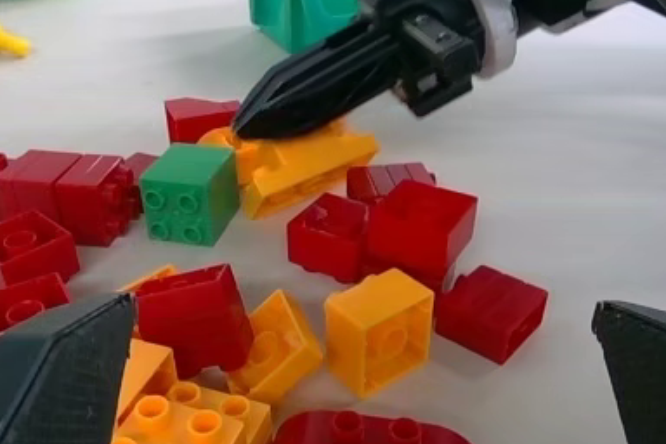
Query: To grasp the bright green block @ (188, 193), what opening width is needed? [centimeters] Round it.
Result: 4 cm
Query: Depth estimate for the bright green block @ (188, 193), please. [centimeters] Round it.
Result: 28 cm
